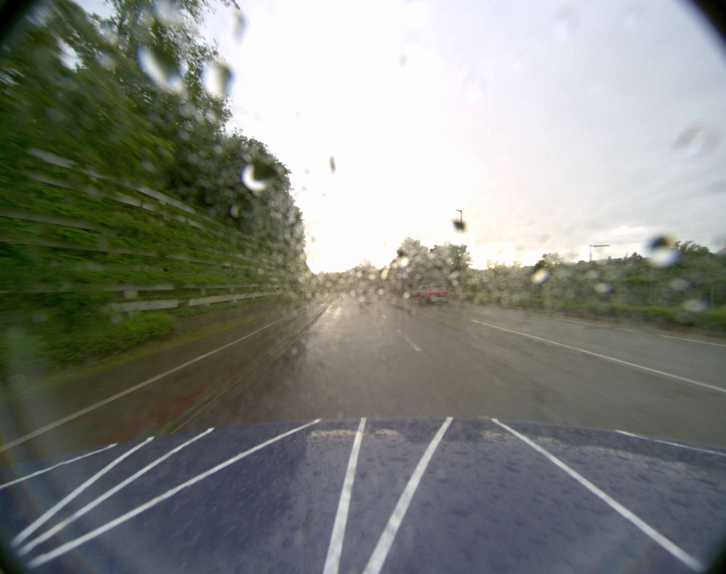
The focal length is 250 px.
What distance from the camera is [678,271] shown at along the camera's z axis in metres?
40.3

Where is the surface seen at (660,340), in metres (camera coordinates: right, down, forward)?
(7.91, 1.36, 6.82)

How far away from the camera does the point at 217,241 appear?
12605 millimetres

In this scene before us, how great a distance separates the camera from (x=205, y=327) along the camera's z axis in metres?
9.29

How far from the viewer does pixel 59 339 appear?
188 inches

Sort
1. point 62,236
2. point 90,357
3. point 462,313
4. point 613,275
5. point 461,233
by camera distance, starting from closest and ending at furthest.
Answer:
point 90,357
point 62,236
point 462,313
point 461,233
point 613,275

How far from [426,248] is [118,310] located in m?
39.2

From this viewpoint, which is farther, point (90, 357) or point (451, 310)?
point (451, 310)

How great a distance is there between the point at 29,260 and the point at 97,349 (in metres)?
2.28

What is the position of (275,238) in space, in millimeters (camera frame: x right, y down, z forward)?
(-9512, -5441, 27241)

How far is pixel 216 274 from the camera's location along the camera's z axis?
37.5 ft

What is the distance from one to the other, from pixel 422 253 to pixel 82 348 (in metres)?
41.2

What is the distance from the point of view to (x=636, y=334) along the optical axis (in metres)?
7.60

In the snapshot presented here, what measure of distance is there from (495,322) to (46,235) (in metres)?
13.7

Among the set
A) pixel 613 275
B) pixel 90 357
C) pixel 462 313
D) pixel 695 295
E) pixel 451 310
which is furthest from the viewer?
pixel 613 275

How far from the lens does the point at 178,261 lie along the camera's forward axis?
9399 mm

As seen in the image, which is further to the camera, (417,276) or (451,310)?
(417,276)

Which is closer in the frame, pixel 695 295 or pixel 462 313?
pixel 462 313

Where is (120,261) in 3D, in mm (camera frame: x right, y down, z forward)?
(-7071, -828, 7379)

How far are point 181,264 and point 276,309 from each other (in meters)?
8.12

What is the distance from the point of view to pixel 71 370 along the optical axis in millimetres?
4904

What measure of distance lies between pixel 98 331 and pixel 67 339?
579mm

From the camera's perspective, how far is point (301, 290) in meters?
30.1
